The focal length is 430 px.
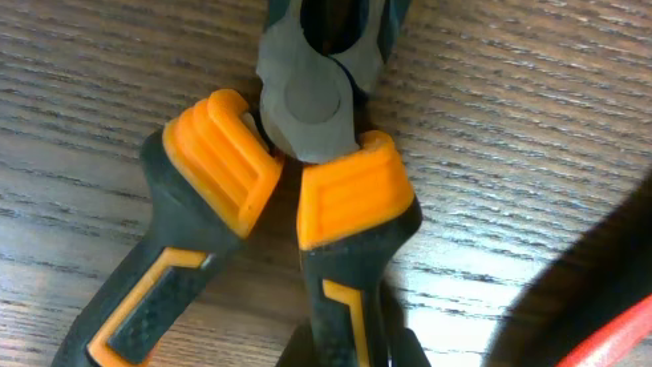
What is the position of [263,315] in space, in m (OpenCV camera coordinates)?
(-0.014, 0.030, 0.097)

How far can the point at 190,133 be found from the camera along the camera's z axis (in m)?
0.072

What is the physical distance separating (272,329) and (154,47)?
6.3 centimetres

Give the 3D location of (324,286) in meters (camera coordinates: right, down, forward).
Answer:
(0.000, 0.017, 0.073)

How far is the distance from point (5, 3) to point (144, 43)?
23 mm

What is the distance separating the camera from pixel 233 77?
80 millimetres

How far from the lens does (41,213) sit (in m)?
0.090

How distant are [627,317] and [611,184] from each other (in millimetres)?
26

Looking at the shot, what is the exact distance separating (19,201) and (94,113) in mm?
26

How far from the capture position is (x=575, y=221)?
8.7cm

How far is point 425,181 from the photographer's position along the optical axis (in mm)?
85

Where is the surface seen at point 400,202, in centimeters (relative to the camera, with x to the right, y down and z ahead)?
(1.2, 0.3, 7.1)

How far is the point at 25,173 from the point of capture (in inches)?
3.44

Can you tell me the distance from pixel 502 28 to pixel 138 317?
82 millimetres

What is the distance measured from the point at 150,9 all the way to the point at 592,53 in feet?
0.261

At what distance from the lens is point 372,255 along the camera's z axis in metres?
0.071

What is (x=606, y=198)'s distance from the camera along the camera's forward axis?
3.36 inches

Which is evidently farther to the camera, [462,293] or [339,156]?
[462,293]

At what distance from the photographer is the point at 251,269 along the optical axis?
0.093 meters
